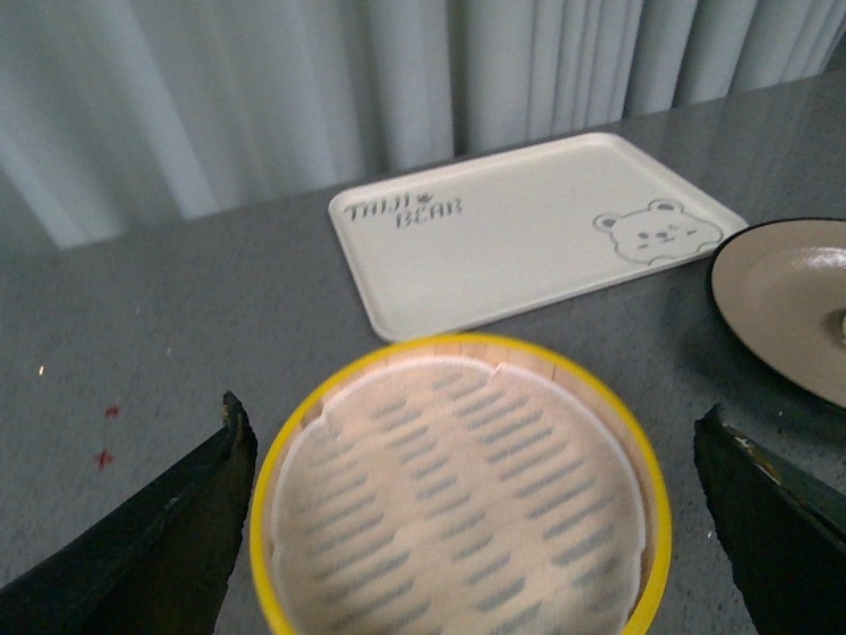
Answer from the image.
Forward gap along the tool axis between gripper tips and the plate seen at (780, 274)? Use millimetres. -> The plate seen at (780, 274): 320 millimetres.
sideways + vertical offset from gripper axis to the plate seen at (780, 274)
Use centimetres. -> Shift 28.9 centimetres to the right and 11.1 centimetres down.
